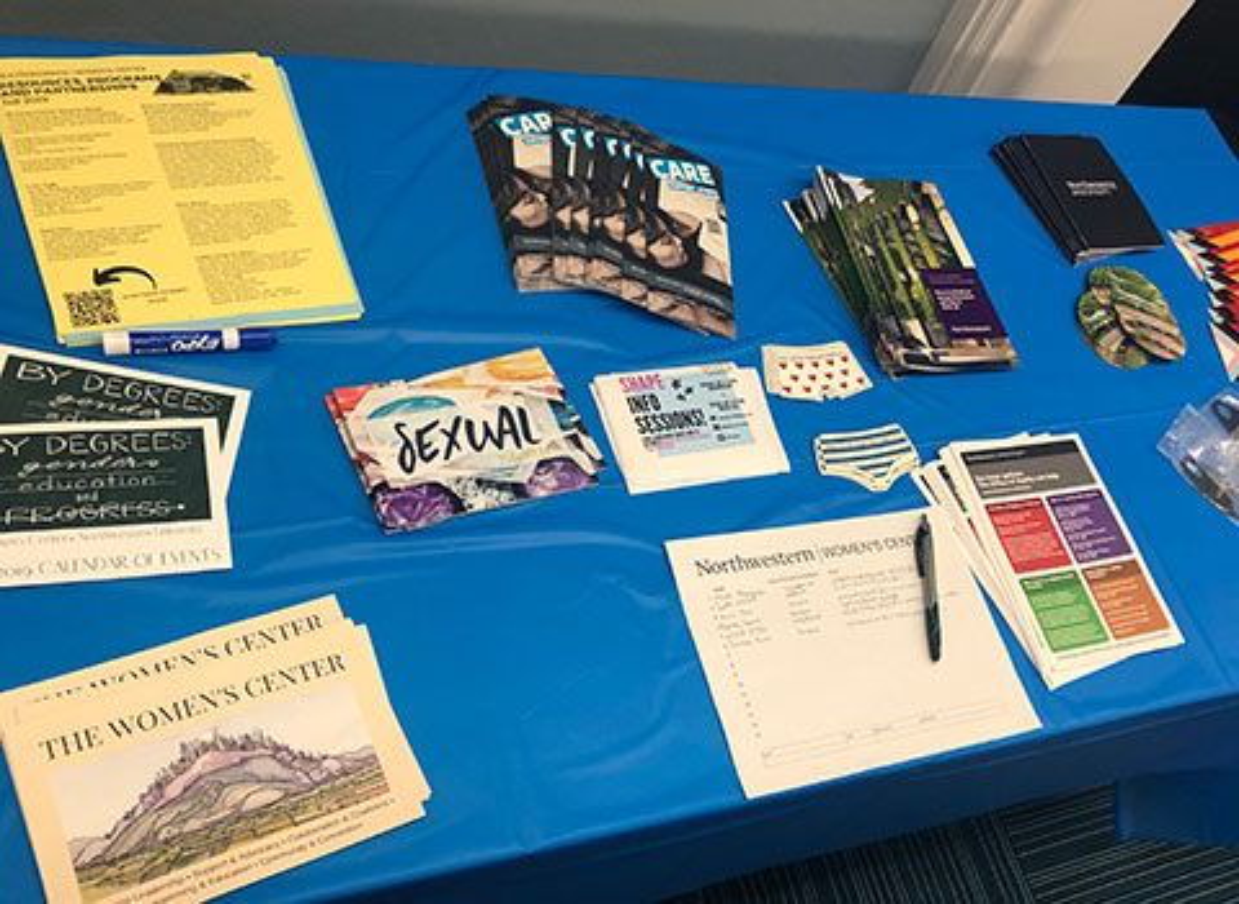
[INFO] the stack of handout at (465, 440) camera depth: 4.1 feet
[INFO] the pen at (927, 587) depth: 4.2 feet
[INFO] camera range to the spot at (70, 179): 4.2 feet
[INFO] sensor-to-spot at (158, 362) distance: 4.1 feet
